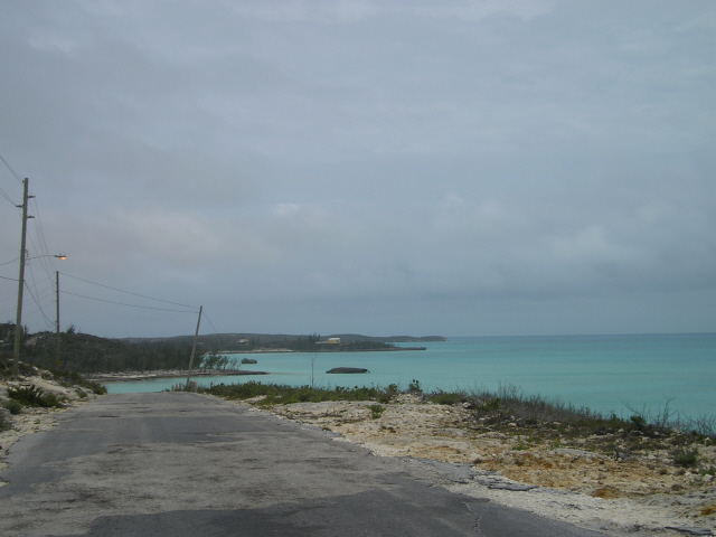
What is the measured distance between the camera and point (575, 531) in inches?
240

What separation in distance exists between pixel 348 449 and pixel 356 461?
1555 millimetres

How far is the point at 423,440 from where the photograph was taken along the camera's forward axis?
44.0 feet

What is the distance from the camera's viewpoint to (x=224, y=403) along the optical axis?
85.8 feet

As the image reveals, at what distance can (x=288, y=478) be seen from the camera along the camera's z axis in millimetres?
8516

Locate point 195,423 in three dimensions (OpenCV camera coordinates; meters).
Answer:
(-4.63, 4.41, 16.27)

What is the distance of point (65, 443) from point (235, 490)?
6.38 m

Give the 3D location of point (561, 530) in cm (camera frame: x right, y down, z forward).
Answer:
(217, 280, 610)

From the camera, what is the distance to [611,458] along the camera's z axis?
11086 millimetres

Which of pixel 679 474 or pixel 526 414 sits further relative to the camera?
pixel 526 414

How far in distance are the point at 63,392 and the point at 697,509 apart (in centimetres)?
3033

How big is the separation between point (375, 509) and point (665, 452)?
25.6ft

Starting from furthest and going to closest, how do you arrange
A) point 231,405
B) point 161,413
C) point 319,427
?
point 231,405, point 161,413, point 319,427

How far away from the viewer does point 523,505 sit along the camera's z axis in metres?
7.22

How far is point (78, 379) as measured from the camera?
4272 cm

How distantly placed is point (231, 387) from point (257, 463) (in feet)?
87.8

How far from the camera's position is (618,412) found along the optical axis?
34156 millimetres

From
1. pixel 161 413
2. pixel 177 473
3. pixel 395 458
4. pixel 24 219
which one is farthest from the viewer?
pixel 24 219

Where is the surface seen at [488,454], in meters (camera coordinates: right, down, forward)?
(2.59, 3.70, 11.36)

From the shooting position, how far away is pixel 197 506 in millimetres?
6820

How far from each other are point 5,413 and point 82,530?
1421cm

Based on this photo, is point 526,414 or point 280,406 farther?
point 280,406

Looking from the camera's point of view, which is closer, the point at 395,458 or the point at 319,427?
the point at 395,458
